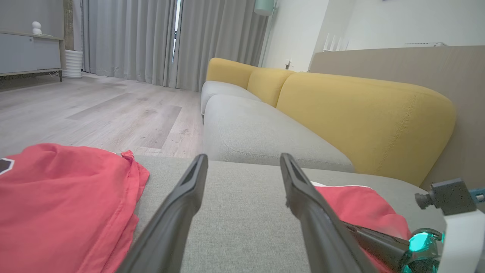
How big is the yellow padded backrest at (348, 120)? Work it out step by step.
True span ≈ 110.9 cm
Edges: (276, 105), (446, 142)
Apparent span = √((446 - 276)² + (142 - 105)²) = 174 px
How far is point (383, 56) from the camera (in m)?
1.06
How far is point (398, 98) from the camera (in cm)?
67.1
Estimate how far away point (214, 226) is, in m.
0.23
